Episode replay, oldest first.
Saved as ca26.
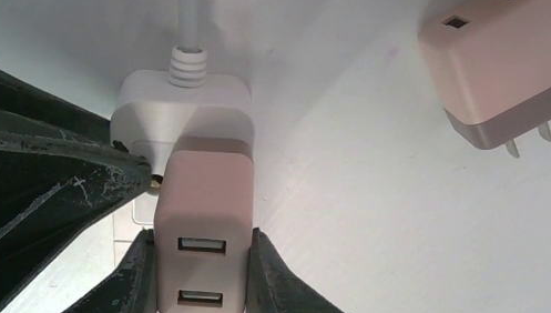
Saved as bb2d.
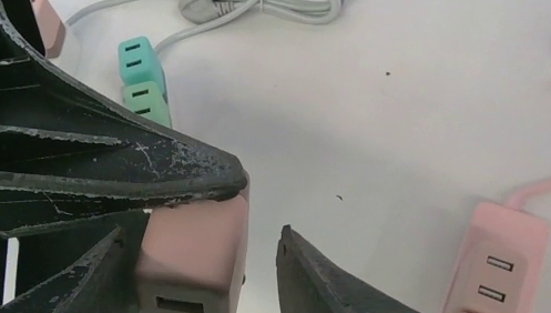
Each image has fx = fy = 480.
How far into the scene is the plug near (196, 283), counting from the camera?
4.6 inches

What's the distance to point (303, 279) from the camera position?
4.2 inches

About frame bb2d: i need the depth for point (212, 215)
5.0 inches

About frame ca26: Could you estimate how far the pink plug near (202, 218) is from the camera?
4.7 inches

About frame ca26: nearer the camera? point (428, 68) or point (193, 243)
point (193, 243)

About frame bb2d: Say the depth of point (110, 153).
5.2 inches

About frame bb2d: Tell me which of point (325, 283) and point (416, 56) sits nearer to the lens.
point (325, 283)

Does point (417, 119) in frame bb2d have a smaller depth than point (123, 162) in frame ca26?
nope

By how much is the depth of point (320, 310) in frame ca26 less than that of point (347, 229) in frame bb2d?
10.7 inches

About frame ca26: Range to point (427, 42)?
6.8 inches

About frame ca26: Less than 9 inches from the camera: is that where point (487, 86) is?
yep

